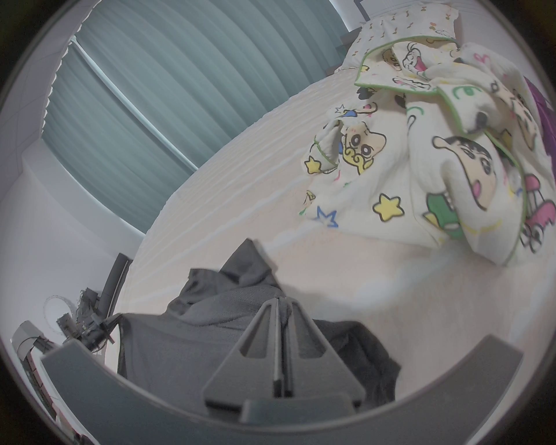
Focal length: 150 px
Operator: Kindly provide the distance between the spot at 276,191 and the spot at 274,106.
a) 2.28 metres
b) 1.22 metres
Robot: b
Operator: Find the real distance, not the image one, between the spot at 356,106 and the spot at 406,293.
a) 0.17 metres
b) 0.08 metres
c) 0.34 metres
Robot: a
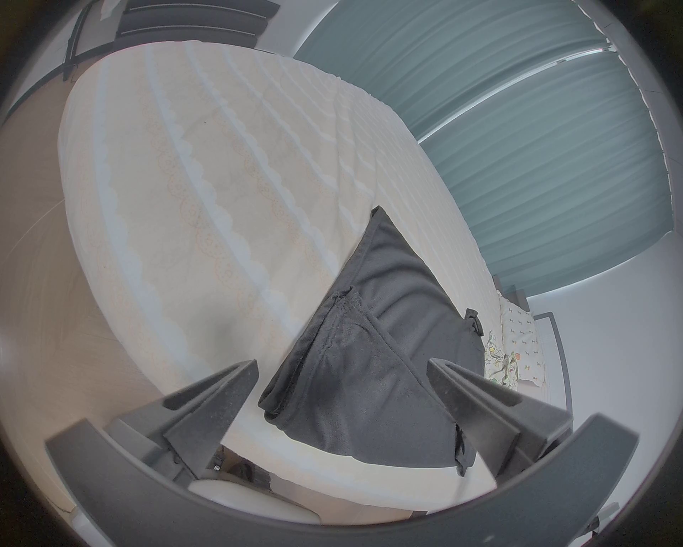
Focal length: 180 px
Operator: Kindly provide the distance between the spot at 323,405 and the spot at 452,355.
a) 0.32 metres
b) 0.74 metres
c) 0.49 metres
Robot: a
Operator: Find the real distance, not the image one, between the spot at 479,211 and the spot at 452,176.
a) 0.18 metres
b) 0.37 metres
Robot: b
